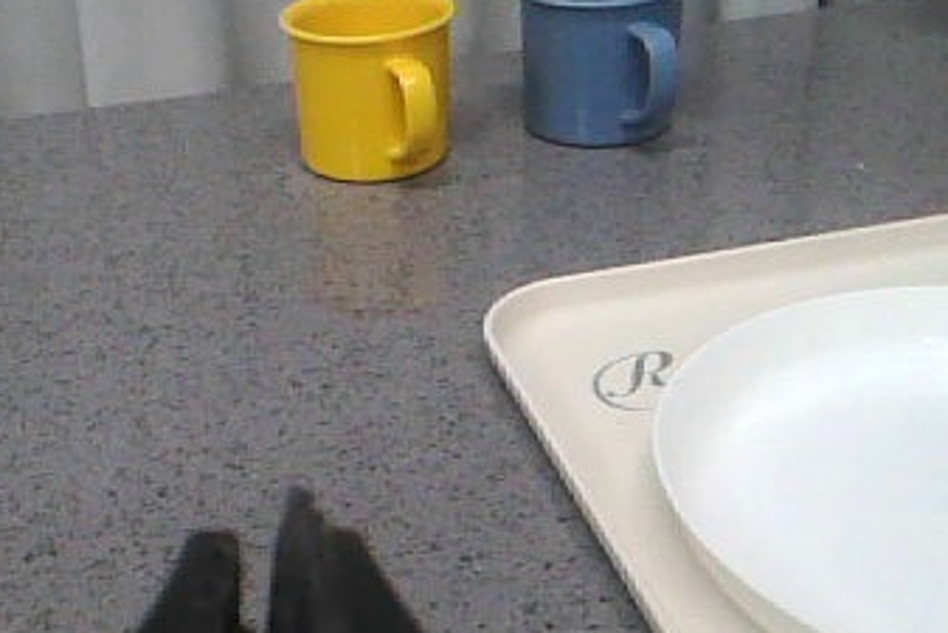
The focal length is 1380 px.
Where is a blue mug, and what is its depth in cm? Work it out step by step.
Pixel: (600, 12)
Edges: (524, 50), (676, 50)
Apparent span = 676 - 524 = 152 px
True span ~ 7.0 cm
Depth = focal length * true span / apparent span = 1380 * 7.0 / 152 = 63.6 cm
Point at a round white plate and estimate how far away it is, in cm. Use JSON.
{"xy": [926, 476], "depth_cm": 38.2}
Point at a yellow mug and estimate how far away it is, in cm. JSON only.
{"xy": [375, 40], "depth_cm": 57.0}
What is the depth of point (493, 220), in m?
0.562
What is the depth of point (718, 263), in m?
0.489
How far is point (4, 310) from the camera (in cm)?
52.9
